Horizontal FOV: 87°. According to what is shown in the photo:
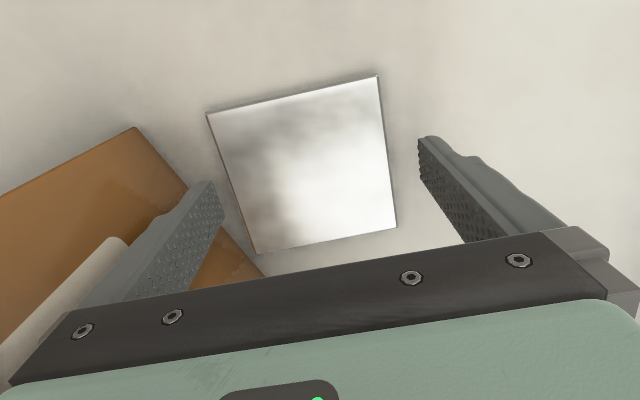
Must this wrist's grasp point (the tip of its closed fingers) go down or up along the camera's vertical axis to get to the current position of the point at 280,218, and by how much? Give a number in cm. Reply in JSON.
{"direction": "down", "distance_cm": 2.3}

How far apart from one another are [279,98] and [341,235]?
0.316 ft

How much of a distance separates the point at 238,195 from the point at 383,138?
0.10 meters

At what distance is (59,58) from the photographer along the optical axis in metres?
0.18

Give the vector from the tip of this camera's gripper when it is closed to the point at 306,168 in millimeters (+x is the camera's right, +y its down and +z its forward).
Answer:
(-6, -8, 20)

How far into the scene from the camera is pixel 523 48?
18.3 cm

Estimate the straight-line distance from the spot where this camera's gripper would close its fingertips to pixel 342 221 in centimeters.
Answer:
4.8

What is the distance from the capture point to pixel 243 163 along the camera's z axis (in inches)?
8.02

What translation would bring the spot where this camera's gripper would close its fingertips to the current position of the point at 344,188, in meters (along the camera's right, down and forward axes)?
(0.017, 0.004, 0.027)

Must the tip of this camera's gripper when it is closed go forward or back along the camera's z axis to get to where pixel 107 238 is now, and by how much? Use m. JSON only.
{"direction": "back", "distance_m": 0.045}

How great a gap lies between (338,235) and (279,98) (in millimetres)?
95

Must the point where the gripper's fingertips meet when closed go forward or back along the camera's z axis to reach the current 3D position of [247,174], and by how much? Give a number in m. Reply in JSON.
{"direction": "forward", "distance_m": 0.021}

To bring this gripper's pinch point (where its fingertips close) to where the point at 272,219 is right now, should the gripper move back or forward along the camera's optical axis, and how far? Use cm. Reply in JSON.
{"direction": "forward", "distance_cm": 3.6}

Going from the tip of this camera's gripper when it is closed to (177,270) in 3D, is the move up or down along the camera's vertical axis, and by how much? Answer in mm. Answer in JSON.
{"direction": "down", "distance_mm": 39}

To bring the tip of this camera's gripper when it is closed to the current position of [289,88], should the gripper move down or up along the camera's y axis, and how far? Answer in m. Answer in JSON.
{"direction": "up", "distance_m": 0.051}

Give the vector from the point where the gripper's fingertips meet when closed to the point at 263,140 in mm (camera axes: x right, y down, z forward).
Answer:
(-31, -23, 12)

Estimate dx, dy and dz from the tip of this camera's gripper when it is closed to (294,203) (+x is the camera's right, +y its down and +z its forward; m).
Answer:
(-0.014, 0.013, 0.031)

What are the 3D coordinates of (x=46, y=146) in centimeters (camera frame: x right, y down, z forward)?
(-16.3, -3.2, 20.2)

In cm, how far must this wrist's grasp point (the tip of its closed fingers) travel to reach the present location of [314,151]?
2.4

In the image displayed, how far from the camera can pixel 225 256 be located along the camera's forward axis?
212 mm
